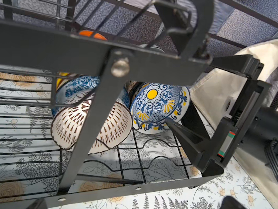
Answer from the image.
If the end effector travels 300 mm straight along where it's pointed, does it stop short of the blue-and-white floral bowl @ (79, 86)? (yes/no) no
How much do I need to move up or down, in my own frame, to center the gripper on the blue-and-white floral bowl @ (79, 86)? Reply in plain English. Should be 4 mm up.
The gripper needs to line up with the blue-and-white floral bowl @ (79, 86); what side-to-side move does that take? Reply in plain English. I'd say 68 mm to the left.
